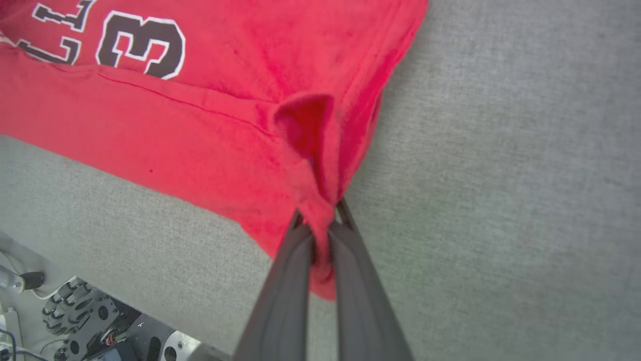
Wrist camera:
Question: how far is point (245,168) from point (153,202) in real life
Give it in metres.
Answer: 0.077 metres.

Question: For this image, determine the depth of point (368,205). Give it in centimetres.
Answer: 13.0 centimetres.

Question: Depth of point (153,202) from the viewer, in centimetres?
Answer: 16.5 centimetres.

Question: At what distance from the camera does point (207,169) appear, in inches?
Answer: 5.8 inches.

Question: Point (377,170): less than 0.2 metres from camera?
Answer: Yes.

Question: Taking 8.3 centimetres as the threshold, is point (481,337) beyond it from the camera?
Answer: Yes.

